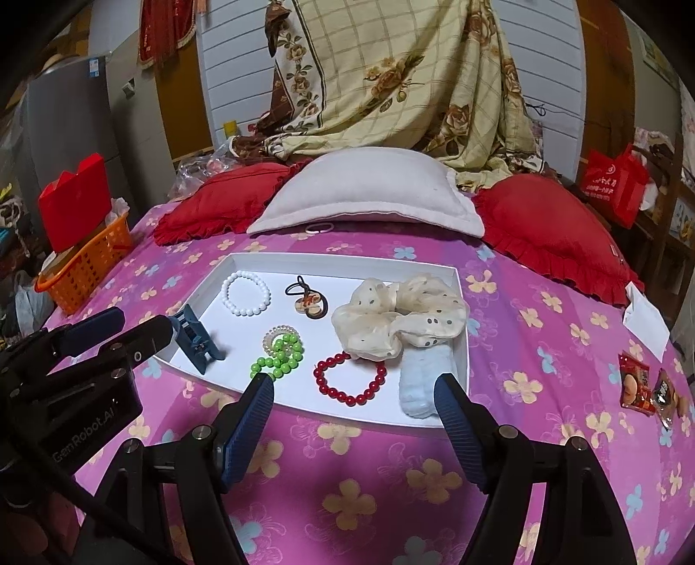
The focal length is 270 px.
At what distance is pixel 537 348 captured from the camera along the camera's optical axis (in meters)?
0.248

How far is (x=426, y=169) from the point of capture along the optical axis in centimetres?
45.2

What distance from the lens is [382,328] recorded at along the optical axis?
0.240m

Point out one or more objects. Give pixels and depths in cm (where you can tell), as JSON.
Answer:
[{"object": "pale blue fluffy tie", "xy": [421, 386]}, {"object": "white bead bracelet", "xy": [245, 293]}, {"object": "cream scrunchie", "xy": [400, 317], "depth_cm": 23.8}, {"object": "charm", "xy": [307, 299], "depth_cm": 33.6}, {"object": "white paper", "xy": [647, 321]}, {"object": "red bead bracelet", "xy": [349, 380]}]

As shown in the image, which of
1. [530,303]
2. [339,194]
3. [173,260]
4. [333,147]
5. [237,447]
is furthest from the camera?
[333,147]

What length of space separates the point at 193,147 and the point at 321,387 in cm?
148.8

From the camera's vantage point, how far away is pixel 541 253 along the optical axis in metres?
0.360

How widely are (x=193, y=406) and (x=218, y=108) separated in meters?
1.372

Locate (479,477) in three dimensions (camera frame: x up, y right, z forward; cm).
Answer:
(-5.3, 4.1, 6.5)

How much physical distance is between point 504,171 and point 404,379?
96.2cm

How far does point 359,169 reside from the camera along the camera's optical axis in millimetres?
447

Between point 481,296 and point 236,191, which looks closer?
point 481,296

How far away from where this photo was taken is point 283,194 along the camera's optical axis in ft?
1.559

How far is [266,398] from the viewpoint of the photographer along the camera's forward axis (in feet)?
0.347

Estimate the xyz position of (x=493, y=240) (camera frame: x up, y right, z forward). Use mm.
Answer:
(117, 249, 406)

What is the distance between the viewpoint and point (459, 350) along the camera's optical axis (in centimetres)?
25.0

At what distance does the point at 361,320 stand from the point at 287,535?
20.5 cm

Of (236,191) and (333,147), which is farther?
(333,147)
